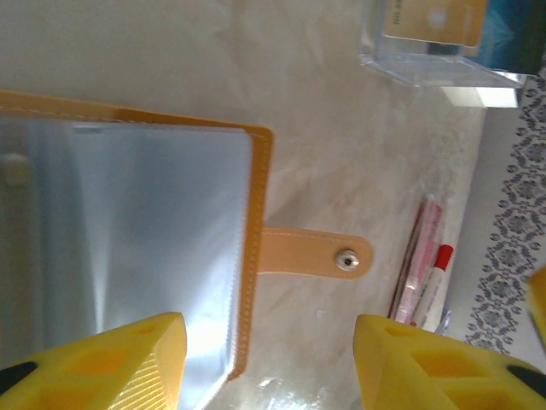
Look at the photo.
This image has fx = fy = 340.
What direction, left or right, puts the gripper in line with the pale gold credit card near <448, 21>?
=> Right
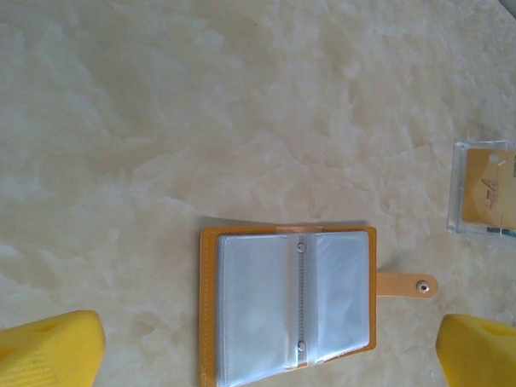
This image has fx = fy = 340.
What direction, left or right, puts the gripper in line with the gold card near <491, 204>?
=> Right
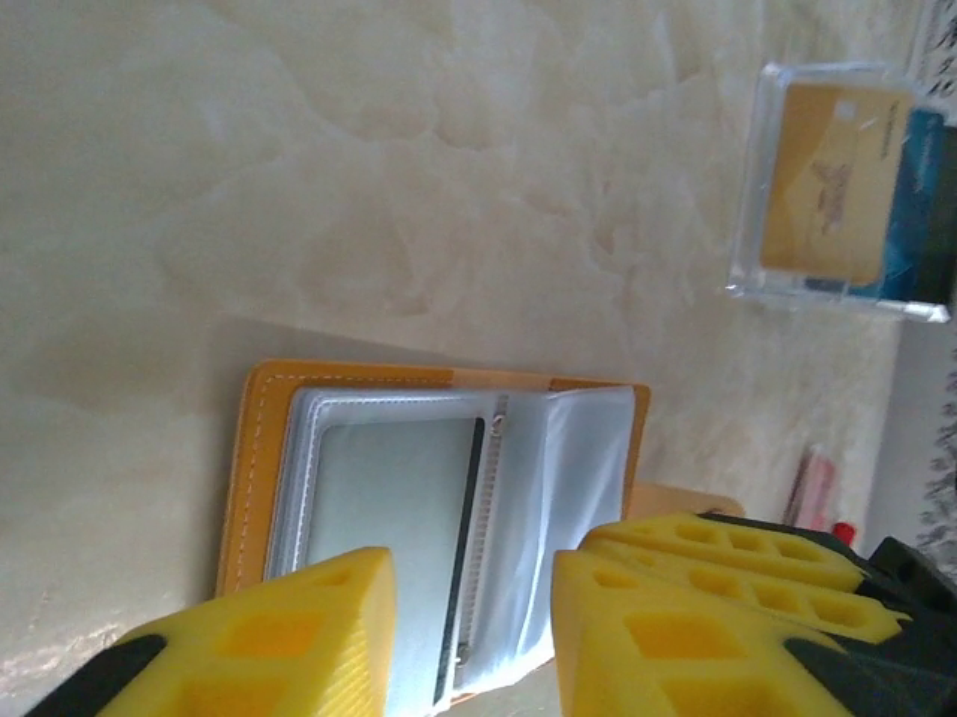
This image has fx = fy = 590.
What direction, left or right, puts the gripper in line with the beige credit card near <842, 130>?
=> Right
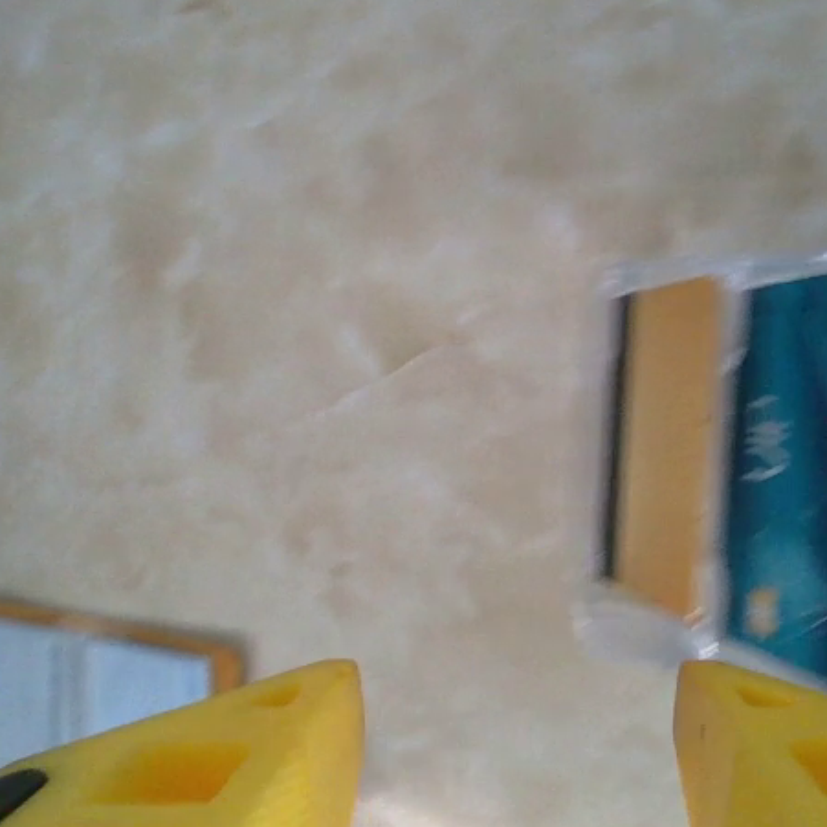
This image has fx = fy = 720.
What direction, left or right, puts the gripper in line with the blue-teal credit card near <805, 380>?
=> Right
